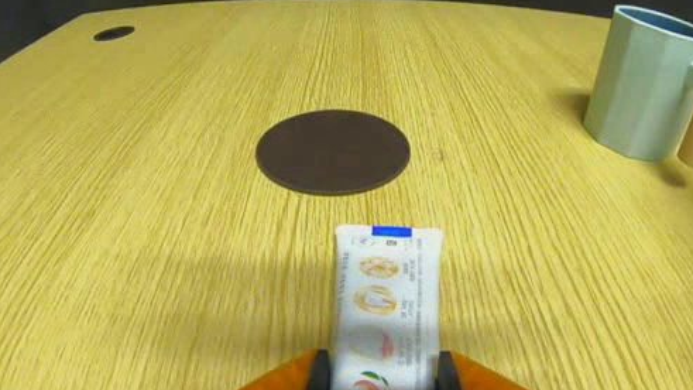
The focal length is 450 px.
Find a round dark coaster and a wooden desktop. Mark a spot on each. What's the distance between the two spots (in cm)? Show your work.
Round dark coaster: at (332, 151), depth ≈ 28.3 cm
Wooden desktop: at (71, 240), depth ≈ 20.0 cm
Difference in the image plane ≈ 14.8 cm
Depth difference = 28.3 - 20.0 = 8.3 cm
Distance = √(difference in the image plane² + depth difference²) = √(14.8² + 8.3²) = 17.0 cm
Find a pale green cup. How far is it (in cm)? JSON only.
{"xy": [648, 82], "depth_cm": 26.1}
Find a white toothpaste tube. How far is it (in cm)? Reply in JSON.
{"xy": [383, 327], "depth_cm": 13.7}
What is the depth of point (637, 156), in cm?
29.3
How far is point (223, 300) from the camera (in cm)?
18.2
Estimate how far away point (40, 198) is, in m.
0.225
